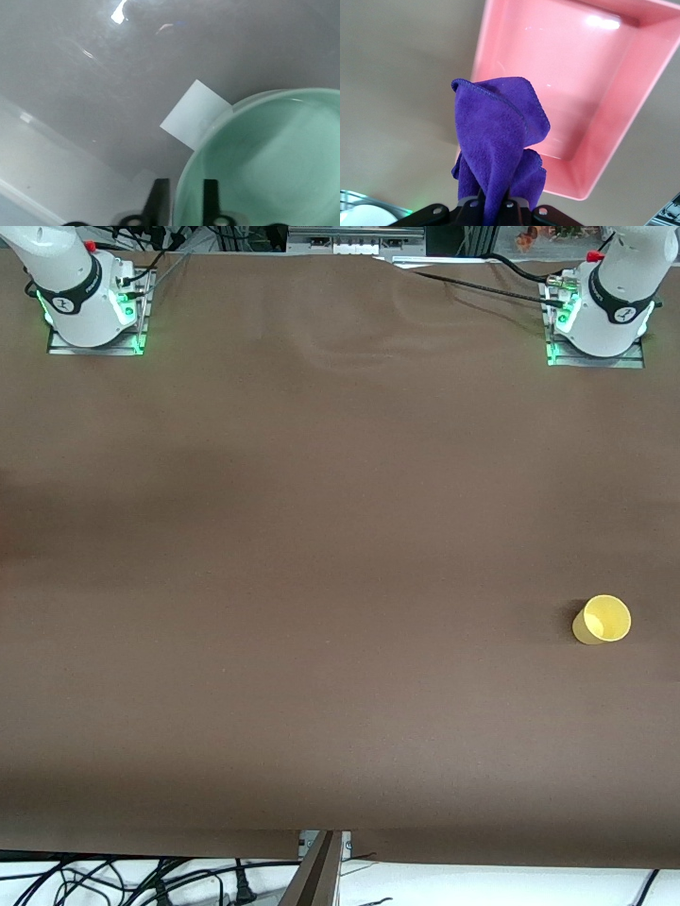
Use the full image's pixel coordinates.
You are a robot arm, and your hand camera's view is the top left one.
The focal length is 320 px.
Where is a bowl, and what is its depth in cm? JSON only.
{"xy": [309, 180], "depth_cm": 19.6}
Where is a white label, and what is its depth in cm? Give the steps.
Pixel: (193, 113)
Endpoints: (177, 139), (214, 92)
Size in pixels = √((214 − 177)² + (139 − 92)²) = 60 px
Actual size ≈ 3.5 cm
Distance = focal length × actual size ÷ size in pixels = 320 × 3.5 ÷ 60 = 18.7 cm
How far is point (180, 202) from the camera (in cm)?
15.4
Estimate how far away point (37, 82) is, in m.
0.174
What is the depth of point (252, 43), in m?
0.176
